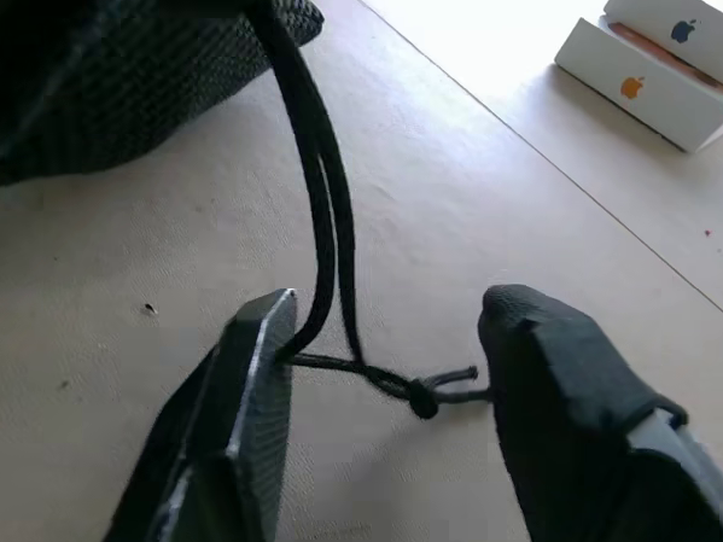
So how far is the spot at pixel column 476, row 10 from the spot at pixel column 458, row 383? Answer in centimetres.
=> 25.6 cm.
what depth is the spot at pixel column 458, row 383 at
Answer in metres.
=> 0.108 m.
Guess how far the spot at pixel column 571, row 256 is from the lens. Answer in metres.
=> 0.160 m.
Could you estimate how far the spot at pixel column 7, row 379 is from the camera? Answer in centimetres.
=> 8.7 cm.
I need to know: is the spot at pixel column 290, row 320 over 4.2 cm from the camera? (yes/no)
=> Yes.
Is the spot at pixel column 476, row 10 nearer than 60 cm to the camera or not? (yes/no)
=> Yes.
